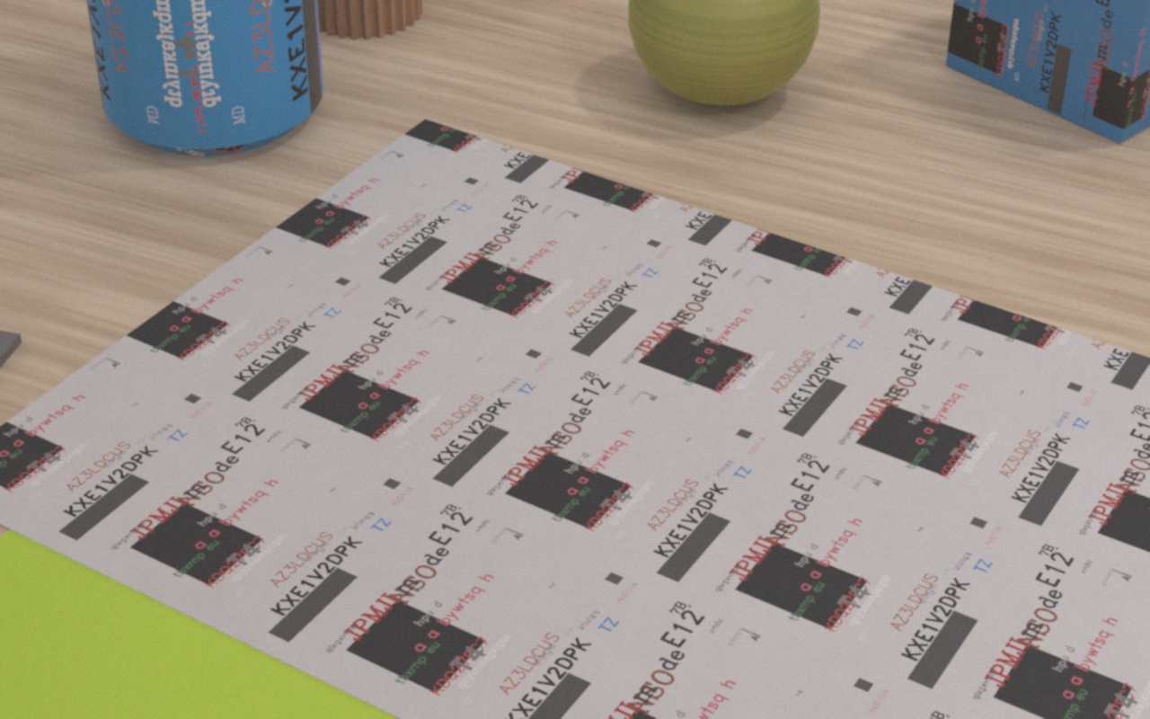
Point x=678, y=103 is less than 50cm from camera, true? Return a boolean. False
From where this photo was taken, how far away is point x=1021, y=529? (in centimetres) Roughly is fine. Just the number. 48
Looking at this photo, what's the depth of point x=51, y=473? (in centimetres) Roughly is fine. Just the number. 49
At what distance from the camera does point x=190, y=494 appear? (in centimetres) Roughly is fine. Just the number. 49
